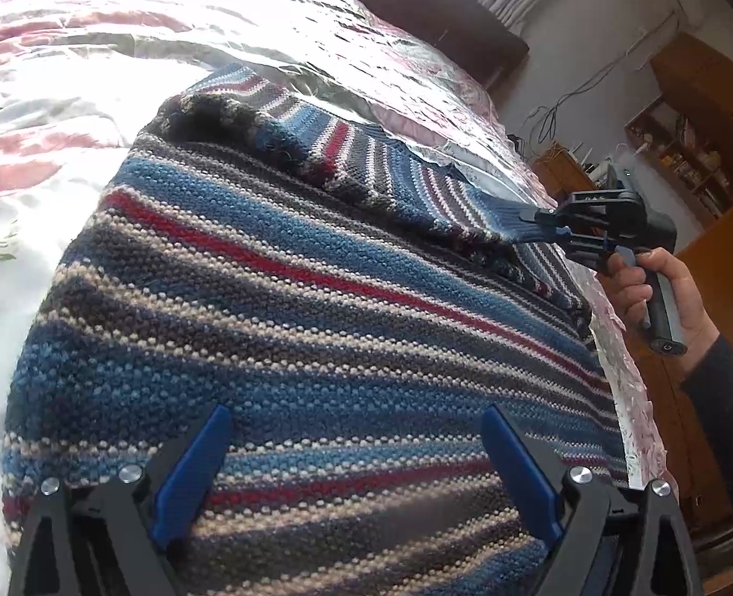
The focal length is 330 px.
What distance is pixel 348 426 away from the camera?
0.12m

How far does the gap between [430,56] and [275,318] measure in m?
1.46

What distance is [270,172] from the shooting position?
0.638 ft

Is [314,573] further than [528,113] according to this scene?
No

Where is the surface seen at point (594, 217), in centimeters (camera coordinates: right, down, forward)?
(24.2, -9.0, 28.0)

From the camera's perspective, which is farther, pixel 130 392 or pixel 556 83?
pixel 556 83

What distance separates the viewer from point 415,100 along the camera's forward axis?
657mm

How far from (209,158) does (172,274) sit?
0.09 meters

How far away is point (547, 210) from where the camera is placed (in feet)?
1.05

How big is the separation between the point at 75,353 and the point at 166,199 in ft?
0.28

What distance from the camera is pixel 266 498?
0.09m

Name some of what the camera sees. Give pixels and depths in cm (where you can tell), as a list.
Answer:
- blue ribbed sleeve cuff [520, 221]: 33.4 cm
- shiny floral cover [184, 29]
- small striped knit sweater [301, 312]: 14.3 cm
- dark headboard [461, 24]

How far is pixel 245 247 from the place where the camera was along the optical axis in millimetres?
143

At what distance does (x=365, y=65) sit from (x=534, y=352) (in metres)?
0.72

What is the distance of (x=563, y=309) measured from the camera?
14.04 inches

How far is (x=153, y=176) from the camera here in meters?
0.13

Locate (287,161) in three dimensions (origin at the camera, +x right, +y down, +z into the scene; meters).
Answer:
(-0.053, -0.093, 0.204)
